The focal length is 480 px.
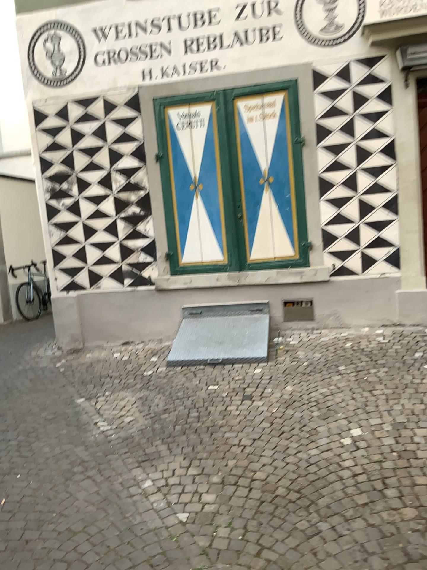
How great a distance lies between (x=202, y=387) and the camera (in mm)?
4000

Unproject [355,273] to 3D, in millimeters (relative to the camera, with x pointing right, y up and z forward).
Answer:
(1469, 98, 4945)

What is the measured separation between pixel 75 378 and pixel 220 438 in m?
1.96

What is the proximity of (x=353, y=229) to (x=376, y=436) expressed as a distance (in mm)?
2550

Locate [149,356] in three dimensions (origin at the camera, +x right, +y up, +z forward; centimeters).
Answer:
(-69, -76, 500)

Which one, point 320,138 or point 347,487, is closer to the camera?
point 347,487

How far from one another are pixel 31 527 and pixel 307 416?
1.81m

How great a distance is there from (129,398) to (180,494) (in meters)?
1.49

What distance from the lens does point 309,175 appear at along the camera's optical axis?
194 inches

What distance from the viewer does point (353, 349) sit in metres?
4.34

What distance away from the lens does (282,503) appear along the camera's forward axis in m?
2.41

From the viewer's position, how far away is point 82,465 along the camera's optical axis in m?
2.95

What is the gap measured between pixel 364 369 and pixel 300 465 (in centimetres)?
141

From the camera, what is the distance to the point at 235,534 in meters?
2.23

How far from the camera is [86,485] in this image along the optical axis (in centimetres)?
273

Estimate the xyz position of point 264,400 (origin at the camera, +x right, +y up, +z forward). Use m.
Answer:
(0.38, -0.89, 3.60)

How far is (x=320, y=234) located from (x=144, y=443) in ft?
9.40

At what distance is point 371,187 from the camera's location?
4867 millimetres

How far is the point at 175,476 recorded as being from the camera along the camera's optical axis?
2.76 meters
